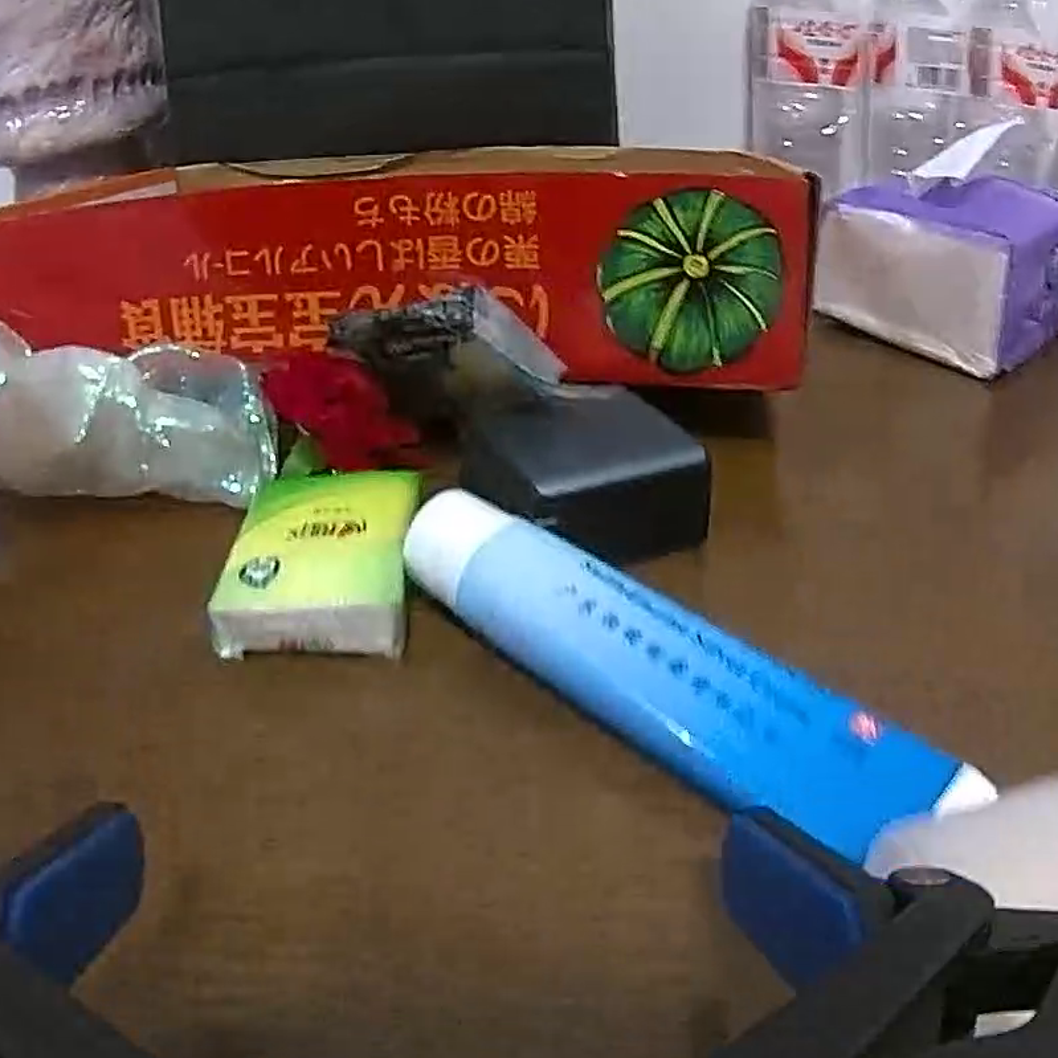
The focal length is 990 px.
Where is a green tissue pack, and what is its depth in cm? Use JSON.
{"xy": [314, 576], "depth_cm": 23.8}
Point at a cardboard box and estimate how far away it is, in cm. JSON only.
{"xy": [652, 265], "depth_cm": 28.5}
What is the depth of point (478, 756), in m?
0.208
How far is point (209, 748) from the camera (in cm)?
21.6
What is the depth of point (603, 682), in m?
0.203
